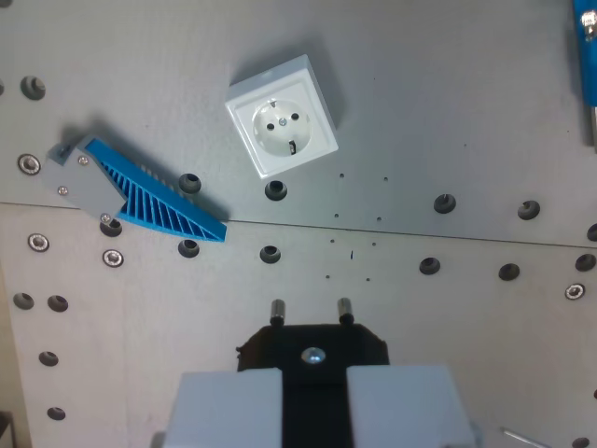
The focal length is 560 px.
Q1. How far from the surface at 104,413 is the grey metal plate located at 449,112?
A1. The vector from the grey metal plate located at 449,112 to the surface at 104,413 has a length of 16.7 in.

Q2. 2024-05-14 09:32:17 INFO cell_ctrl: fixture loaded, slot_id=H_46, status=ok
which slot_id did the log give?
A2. The slot_id in the log is H_46.

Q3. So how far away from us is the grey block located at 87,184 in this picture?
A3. The camera is separated from the grey block located at 87,184 by 16.0 in.

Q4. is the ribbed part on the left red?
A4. No, it's blue.

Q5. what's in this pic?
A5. A wrist-camera view of a metal work surface with drilled holes, a white power socket, a blue ribbed part with a grey end, and the gripper at the bottom edge.

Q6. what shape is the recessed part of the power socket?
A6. The recessed part is round.

